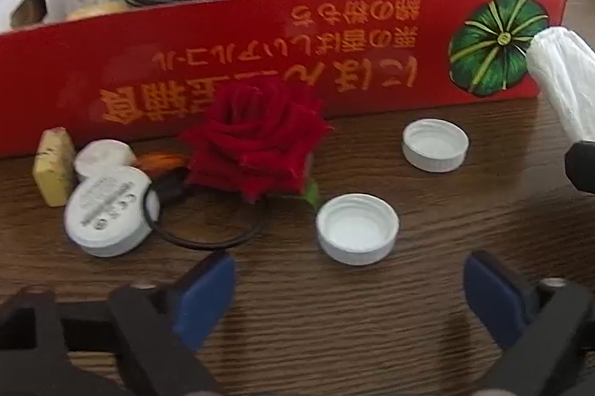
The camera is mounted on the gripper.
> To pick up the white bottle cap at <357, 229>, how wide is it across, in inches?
1.2 in
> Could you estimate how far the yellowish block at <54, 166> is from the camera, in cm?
18.7 cm
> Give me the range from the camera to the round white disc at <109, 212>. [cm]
17.7 cm
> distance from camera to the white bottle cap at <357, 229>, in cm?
18.3 cm
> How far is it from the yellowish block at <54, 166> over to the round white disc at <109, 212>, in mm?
38 mm
